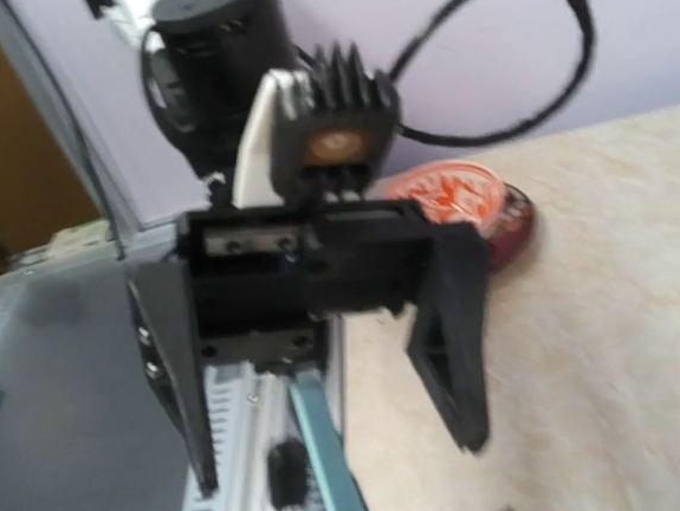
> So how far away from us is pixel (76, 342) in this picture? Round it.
Roughly 65 centimeters from the viewpoint.
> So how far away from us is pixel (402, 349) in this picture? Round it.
Roughly 51 centimeters from the viewpoint.
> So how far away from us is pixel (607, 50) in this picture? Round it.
Roughly 65 centimeters from the viewpoint.
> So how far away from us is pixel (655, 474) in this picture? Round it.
Roughly 35 centimeters from the viewpoint.
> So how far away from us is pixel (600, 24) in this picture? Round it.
Roughly 63 centimeters from the viewpoint.
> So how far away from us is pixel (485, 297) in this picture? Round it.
Roughly 22 centimeters from the viewpoint.
